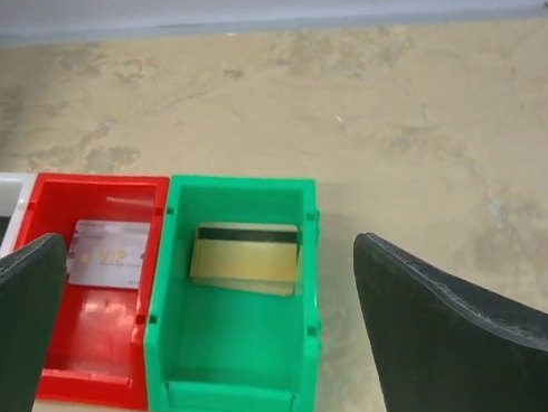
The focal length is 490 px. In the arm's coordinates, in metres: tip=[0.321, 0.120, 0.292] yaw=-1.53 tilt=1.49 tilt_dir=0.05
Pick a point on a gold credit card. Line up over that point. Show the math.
Gold credit card: pixel (245, 255)
Going straight down, the gripper lands at: (255, 397)
Gap right in the picture ≈ -0.004 m
Gap up in the picture ≈ 0.125 m
Picture right, in the arm's axes = (cos(yaw), sin(yaw)) = (cos(-1.53), sin(-1.53)) = (0.041, -0.999)
Picture up, in the arm's axes = (-sin(yaw), cos(yaw)) = (0.999, 0.041)
Move = gap right × picture right + gap up × picture up = -0.004 × (0.041, -0.999) + 0.125 × (0.999, 0.041) = (0.125, 0.009) m
Target = tip + move = (0.321, 0.120) + (0.125, 0.009) = (0.446, 0.129) m
Length of the move = √(0.125² + 0.009²) = 0.125 m
Lined up before the move (within 0.02 m)? 0.125 ≥ 0.02, so no
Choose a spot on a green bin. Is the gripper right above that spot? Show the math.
Green bin: pixel (234, 365)
Going straight down, the gripper lands at: (255, 397)
Gap right in the picture ≈ -0.018 m
Gap up in the picture ≈ 0.034 m
Picture right, in the arm's axes = (cos(yaw), sin(yaw)) = (cos(-1.53), sin(-1.53)) = (0.041, -0.999)
Picture up, in the arm's axes = (-sin(yaw), cos(yaw)) = (0.999, 0.041)
Move = gap right × picture right + gap up × picture up = -0.018 × (0.041, -0.999) + 0.034 × (0.999, 0.041) = (0.033, 0.019) m
Target = tip + move = (0.321, 0.120) + (0.033, 0.019) = (0.354, 0.139) m
Length of the move = √(0.033² + 0.019²) = 0.038 m
Lined up (within 0.02 m)? 0.038 ≥ 0.02, so no
